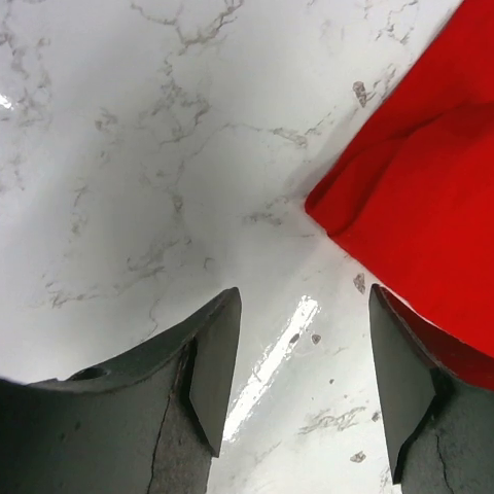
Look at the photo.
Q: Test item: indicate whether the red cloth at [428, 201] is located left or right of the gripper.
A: right
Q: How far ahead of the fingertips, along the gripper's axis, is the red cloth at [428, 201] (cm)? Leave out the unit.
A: 6
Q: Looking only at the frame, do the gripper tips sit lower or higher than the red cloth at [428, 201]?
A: lower
